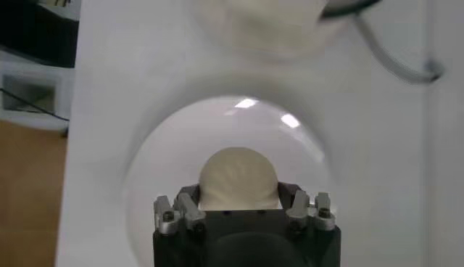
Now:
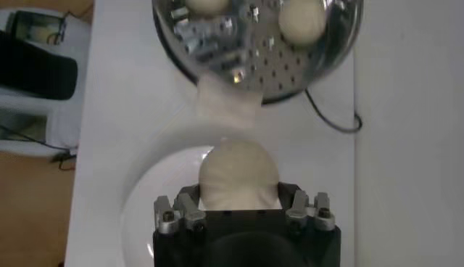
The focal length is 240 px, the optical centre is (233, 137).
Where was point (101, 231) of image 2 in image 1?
[101, 202]
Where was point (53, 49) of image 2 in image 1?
[61, 11]
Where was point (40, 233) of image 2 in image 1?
[58, 212]
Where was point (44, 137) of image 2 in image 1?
[53, 108]
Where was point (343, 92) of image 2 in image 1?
[412, 28]
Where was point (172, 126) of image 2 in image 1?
[189, 71]
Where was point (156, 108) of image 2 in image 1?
[167, 47]
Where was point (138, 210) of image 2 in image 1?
[147, 175]
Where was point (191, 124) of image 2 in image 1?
[213, 68]
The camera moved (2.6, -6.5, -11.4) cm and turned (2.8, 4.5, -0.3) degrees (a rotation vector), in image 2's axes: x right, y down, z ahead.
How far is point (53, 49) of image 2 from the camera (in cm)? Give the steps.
In image 1: (61, 11)
Lens distortion: small
Corrected for the turn = (61, 11) rotated by (-2.8, -4.5, 0.3) degrees = (36, 17)
Shift in y = 17 - 49 = -32 px
Pixels from centre = 17 - 137 = -120 px
Depth = (focal length * move down - pixels from centre * move ahead) / shift = (240 * (-6.5) - (-120) * (-11.4)) / (-32) = (-1560 - 1368) / (-32) = -2928 / (-32) = 91.5 cm
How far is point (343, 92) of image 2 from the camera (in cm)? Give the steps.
In image 1: (412, 28)
Lens distortion: small
Corrected for the turn = (412, 28) rotated by (-2.8, -4.5, 0.3) degrees = (382, 48)
Shift in y = 48 - 92 = -44 px
Pixels from centre = 48 - 137 = -89 px
Depth = (focal length * move down - pixels from centre * move ahead) / shift = (240 * (-6.5) - (-89) * (-11.4)) / (-44) = (-1560 - 1014.6) / (-44) = -2574.6 / (-44) = 58.5 cm
